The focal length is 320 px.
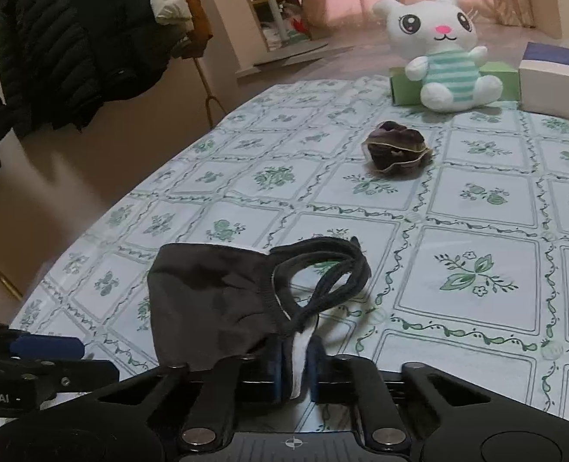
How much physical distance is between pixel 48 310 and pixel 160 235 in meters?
0.161

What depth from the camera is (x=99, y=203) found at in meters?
1.207

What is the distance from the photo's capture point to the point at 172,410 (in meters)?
0.067

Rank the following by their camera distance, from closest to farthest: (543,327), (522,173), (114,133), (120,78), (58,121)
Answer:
(543,327), (522,173), (120,78), (58,121), (114,133)

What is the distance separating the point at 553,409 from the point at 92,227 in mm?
498

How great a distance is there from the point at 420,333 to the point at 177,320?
0.424ft

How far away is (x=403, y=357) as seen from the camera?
0.465 feet

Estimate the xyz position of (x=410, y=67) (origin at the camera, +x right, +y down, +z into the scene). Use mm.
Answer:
(148, -200, 333)

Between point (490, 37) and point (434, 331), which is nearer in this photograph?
point (434, 331)

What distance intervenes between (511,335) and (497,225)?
3.46 inches

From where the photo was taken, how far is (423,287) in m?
0.170

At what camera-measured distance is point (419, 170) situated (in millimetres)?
267

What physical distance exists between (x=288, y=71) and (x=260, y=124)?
1063 millimetres

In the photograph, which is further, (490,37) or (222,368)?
(490,37)

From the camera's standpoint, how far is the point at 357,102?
45.3cm

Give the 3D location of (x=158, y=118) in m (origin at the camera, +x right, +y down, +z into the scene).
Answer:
(-0.555, -0.512, 1.312)

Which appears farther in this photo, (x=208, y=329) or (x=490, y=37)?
(x=490, y=37)

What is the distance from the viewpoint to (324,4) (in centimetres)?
170.1

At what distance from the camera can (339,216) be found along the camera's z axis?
9.70 inches

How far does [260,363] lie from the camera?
0.305 ft

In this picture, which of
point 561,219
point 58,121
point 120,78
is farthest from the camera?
point 58,121

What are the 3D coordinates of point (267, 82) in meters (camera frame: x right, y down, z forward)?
(-0.084, -0.730, 1.475)

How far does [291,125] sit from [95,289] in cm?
33.1
